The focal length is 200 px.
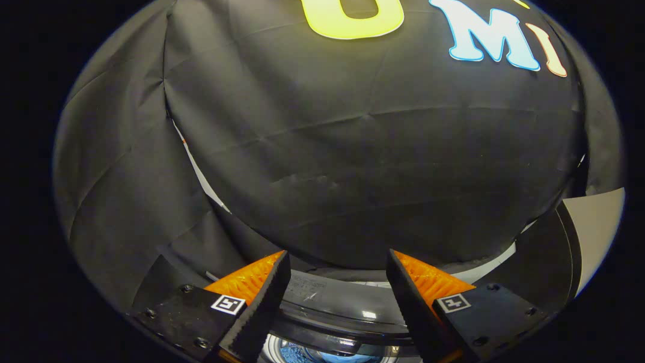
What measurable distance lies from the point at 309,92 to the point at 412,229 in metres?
0.73

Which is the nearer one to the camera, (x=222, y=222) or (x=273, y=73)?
(x=273, y=73)

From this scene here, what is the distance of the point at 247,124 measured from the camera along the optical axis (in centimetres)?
55.5

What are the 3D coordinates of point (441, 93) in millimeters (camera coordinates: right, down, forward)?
(345, -303, 450)

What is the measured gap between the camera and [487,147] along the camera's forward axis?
0.49m

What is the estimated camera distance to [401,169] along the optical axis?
623 millimetres

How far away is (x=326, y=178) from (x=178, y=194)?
20.31 inches

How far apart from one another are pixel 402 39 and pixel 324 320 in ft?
2.54

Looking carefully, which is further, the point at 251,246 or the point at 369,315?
the point at 251,246

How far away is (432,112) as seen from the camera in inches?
19.44

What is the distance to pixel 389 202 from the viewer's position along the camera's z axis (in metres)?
0.70

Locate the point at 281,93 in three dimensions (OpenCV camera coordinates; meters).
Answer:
(-0.129, -0.297, 0.521)

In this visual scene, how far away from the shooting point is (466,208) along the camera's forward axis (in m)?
0.65

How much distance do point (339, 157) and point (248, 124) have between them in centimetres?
31.7

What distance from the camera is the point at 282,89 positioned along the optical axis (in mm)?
514

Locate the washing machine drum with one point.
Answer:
(331, 362)

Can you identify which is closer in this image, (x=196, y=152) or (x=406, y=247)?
(x=196, y=152)

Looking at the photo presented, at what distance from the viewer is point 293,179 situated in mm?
679
